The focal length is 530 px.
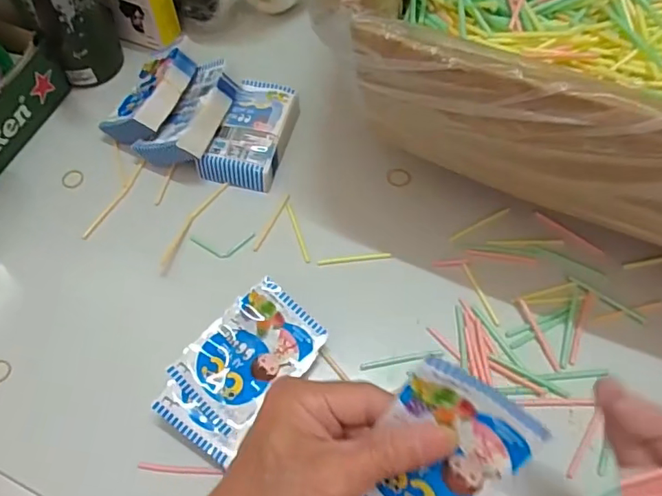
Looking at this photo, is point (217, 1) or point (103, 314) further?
point (217, 1)

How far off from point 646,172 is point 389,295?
199mm

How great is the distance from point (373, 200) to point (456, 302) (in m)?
0.116

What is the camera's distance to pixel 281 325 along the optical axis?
0.401m

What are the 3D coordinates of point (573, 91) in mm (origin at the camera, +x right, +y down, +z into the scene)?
(129, -84, 291)

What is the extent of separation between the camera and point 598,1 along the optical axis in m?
0.394

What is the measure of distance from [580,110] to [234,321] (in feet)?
0.872

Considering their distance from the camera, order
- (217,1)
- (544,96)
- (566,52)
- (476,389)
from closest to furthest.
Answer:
(476,389) → (544,96) → (566,52) → (217,1)

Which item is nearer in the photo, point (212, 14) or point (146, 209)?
point (146, 209)

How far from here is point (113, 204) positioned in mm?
475

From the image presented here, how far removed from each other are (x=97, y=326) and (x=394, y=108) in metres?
0.320

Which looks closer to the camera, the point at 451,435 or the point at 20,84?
the point at 451,435

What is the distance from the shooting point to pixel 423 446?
10.38 inches

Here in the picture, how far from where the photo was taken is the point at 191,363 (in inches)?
14.96

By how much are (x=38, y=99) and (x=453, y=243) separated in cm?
41.6

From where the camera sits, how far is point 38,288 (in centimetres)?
45.6

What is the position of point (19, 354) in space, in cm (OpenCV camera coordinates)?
(-27.2, 9.3, 44.8)

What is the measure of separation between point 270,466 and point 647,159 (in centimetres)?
26.0

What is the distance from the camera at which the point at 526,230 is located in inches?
18.42

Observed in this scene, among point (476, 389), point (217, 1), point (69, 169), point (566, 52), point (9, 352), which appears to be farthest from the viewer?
point (217, 1)

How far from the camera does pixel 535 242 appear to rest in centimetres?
46.2

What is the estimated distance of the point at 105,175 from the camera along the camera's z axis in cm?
48.9

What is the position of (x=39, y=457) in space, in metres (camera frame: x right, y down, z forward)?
(-0.258, 0.185, 0.456)
